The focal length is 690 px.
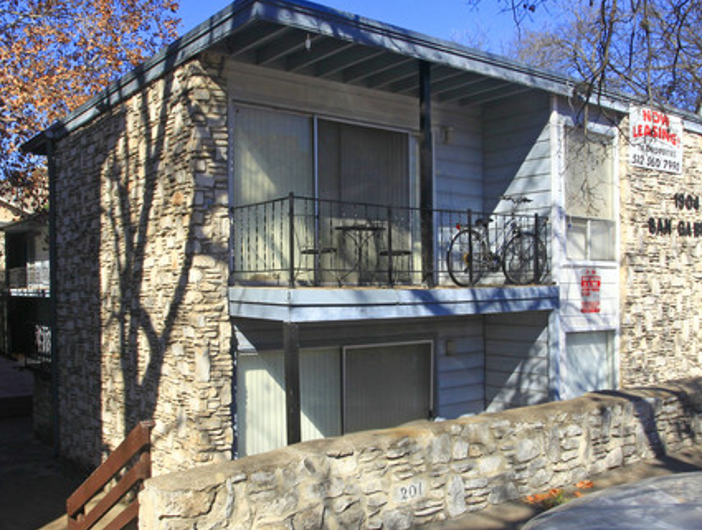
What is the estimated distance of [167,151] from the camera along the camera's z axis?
8.10 m

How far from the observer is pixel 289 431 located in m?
6.98

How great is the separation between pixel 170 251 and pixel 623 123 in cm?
792

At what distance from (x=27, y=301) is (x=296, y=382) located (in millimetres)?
14697

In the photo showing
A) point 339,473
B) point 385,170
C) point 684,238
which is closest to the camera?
point 339,473

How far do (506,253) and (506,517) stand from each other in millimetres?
5051

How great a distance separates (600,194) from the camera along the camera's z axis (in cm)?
1144

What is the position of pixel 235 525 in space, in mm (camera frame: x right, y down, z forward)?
(-772, 1739, 4512)

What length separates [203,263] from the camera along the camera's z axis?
761 cm

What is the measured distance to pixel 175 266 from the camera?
7.90m

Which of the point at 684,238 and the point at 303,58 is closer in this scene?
the point at 303,58

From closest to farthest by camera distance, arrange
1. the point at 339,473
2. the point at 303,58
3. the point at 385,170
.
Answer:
the point at 339,473 → the point at 303,58 → the point at 385,170

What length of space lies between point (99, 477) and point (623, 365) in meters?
8.84

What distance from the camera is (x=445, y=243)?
10.5m

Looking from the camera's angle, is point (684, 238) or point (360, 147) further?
point (684, 238)

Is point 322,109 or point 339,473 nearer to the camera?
point 339,473

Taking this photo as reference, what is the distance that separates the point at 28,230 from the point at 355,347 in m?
17.0

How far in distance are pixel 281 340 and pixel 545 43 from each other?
45.2ft

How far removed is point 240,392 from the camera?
309 inches

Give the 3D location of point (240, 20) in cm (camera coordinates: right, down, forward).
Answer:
(-110, -241, 686)

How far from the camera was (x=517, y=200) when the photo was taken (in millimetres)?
10413

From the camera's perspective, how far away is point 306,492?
485 cm

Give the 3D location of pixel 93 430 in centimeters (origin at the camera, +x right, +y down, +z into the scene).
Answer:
(-388, 248, 1015)
